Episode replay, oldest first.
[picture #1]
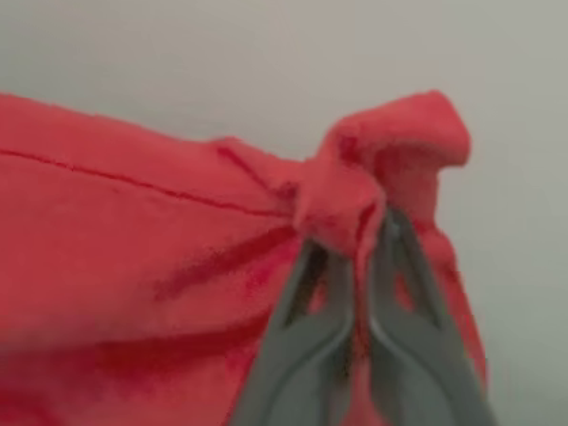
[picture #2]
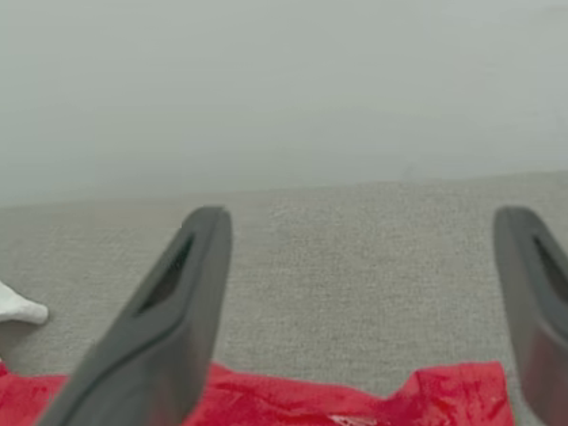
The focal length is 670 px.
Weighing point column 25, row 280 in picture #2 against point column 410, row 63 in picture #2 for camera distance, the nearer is point column 25, row 280 in picture #2.
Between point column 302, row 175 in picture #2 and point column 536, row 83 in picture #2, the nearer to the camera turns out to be point column 536, row 83 in picture #2.
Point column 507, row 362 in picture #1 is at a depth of thirty-seven centimetres.
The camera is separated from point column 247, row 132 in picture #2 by sixty-seven centimetres.
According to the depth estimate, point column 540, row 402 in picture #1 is thirty-eight centimetres from the camera.
